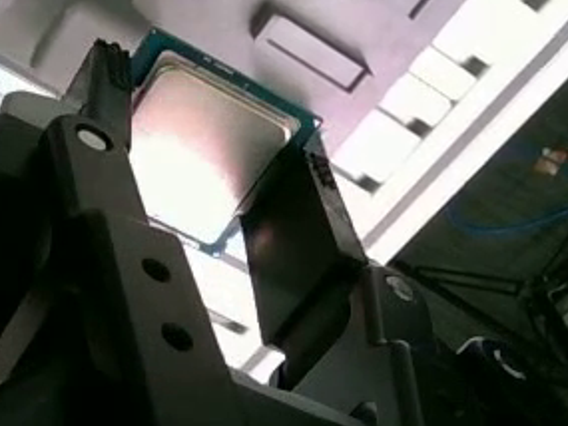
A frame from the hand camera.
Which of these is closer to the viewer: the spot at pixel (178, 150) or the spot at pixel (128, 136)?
the spot at pixel (128, 136)
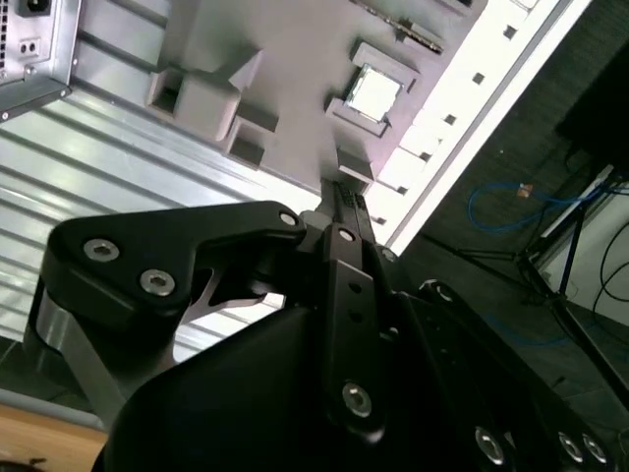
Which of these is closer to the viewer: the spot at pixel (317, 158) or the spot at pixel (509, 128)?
the spot at pixel (317, 158)
